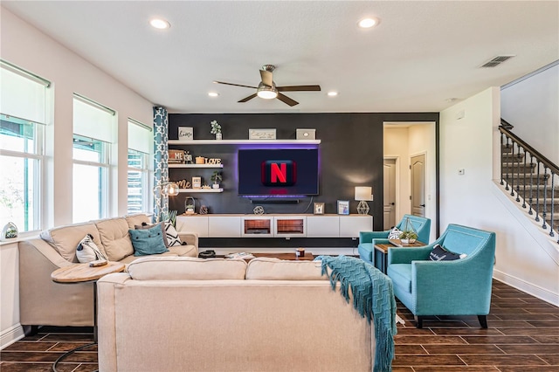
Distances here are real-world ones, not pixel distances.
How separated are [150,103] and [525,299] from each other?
6.48m

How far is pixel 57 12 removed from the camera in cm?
261

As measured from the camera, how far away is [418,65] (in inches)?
144

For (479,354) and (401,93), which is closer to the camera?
(479,354)

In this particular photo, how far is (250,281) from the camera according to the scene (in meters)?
1.93

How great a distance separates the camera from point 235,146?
20.1 ft

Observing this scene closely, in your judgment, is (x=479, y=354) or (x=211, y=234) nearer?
(x=479, y=354)

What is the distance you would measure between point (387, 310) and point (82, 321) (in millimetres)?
2721

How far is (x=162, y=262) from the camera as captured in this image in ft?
6.57

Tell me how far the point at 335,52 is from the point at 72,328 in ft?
13.1

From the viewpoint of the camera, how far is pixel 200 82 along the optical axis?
4.29m

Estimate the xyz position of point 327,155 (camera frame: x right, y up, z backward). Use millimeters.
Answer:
(1028, 658, -6105)

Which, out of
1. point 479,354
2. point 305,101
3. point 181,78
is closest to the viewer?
point 479,354

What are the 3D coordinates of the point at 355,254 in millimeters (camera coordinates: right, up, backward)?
(1563, -1402, -5887)

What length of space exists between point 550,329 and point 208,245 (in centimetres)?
523

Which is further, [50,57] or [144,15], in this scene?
[50,57]

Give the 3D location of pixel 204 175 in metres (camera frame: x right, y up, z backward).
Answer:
(-1.60, 0.23, -6.18)

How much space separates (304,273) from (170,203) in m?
4.89

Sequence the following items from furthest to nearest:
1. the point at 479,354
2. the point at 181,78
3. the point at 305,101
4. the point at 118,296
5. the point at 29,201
the point at 305,101 → the point at 181,78 → the point at 29,201 → the point at 479,354 → the point at 118,296

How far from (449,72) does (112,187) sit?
5.11 metres

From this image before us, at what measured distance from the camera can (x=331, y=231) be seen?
569 cm

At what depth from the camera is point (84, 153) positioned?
3820 millimetres

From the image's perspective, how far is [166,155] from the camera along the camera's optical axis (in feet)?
18.8
